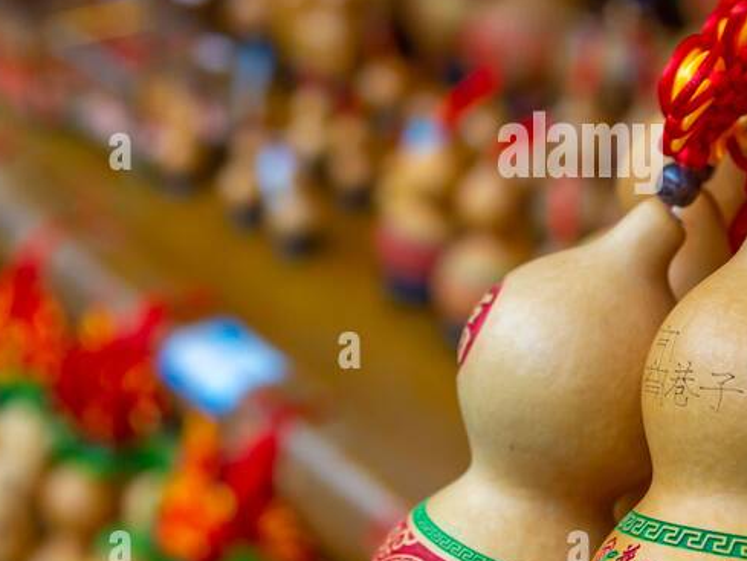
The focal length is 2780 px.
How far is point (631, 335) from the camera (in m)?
0.477
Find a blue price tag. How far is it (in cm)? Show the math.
Position in the image: (220, 364)
Endpoints: (158, 361), (289, 367)
Apparent span = sqrt((289 - 158)^2 + (367 - 361)^2) = 131 px
Physical span: about 4.2 cm
Depth = focal length * physical span / apparent span = 2780 * 4.2 / 131 = 89.1 cm
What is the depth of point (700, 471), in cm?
46.0
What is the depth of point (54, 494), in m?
0.900
